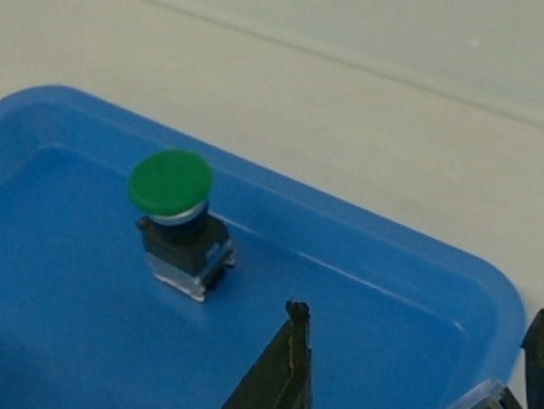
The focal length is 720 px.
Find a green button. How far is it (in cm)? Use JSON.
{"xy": [169, 184], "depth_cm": 31.5}
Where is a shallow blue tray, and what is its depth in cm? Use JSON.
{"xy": [89, 372], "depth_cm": 33.6}
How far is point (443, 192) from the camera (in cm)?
41.8
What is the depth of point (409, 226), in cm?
39.9
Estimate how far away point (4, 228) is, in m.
0.39
